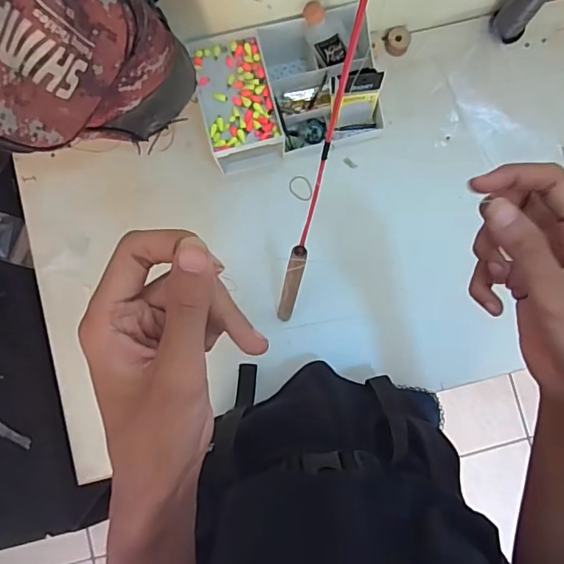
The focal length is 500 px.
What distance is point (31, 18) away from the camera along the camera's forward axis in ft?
1.032

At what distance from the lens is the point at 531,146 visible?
67.3 centimetres

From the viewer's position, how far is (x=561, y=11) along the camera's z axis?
2.268 feet

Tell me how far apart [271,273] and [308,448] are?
11.19 inches

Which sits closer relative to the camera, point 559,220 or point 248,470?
point 559,220

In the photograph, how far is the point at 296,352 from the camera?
67.5cm

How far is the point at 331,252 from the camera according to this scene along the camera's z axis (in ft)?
2.207

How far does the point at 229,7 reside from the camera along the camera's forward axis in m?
0.557

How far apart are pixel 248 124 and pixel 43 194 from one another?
293 millimetres

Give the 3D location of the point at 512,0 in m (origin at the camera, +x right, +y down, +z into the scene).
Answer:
(0.303, -0.369, 0.627)

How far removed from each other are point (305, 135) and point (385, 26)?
7.36 inches

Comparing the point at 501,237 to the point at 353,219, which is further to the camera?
the point at 353,219

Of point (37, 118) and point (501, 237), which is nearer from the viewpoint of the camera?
point (501, 237)

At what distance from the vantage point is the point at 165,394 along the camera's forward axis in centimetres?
22.3

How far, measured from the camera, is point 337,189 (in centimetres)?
67.4

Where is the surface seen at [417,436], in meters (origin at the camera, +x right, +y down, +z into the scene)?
(0.135, 0.152, 0.495)

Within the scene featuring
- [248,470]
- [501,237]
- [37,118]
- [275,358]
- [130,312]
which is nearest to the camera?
[130,312]

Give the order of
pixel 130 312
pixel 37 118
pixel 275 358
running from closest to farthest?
pixel 130 312
pixel 37 118
pixel 275 358

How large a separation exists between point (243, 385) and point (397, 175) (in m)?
0.352

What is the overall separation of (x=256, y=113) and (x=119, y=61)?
229 mm

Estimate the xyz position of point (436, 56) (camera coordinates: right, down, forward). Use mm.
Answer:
(220, -321, 687)

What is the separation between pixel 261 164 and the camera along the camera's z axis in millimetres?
678

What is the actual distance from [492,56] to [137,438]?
70.7 centimetres
